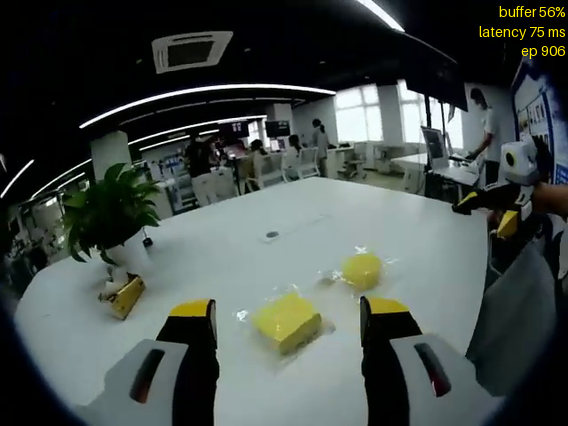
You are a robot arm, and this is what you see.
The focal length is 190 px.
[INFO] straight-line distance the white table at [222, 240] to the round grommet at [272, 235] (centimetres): 17.1
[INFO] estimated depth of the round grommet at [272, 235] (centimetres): 59.4
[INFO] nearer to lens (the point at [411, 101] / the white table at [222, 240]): white table at [222, 240]
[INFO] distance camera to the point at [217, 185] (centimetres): 289.8
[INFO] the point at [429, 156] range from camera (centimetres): 73.4
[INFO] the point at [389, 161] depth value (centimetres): 438.1
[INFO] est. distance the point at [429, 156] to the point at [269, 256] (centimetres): 91.6
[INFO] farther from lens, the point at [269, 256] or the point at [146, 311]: point at [269, 256]
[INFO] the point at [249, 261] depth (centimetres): 47.3
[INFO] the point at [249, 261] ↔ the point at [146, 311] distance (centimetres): 30.0
